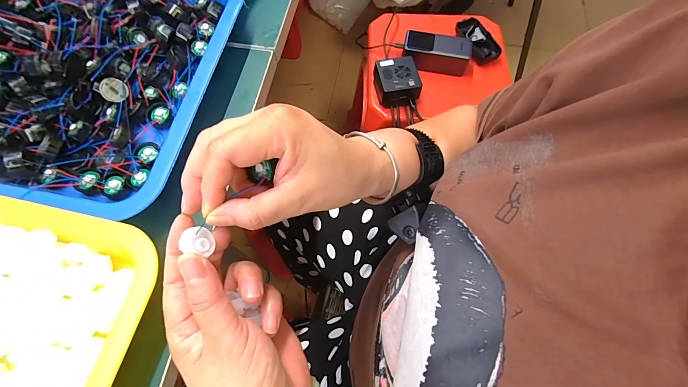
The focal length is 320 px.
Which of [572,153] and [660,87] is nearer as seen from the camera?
[660,87]

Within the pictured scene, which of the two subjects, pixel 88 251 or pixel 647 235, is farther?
pixel 88 251

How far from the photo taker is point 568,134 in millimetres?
187

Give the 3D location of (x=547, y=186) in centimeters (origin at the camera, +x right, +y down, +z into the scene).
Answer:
(11.5, -0.4, 18.0)

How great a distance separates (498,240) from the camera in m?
0.186

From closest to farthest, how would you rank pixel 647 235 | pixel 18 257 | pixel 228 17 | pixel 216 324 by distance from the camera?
pixel 647 235 < pixel 216 324 < pixel 18 257 < pixel 228 17

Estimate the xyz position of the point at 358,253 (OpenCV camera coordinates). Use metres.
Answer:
(0.020, 0.085, 0.452)

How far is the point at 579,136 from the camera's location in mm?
183

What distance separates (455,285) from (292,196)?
115 mm

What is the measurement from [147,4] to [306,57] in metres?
1.021

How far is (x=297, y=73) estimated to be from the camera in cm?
123.8

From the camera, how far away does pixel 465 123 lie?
0.331 meters

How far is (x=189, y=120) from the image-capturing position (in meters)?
0.262

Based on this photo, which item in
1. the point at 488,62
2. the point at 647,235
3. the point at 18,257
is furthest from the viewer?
the point at 488,62

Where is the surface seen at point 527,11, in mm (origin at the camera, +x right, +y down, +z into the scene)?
(798, -790, 1385)

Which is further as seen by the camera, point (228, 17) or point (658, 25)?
point (228, 17)

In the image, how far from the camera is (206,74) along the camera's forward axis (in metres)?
0.272

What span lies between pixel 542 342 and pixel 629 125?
12.0 centimetres

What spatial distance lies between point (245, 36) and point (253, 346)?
293 millimetres

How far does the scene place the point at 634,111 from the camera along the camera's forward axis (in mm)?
161

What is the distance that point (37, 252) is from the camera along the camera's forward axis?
225mm

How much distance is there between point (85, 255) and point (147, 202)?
0.056m

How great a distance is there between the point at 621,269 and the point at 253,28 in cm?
36.0
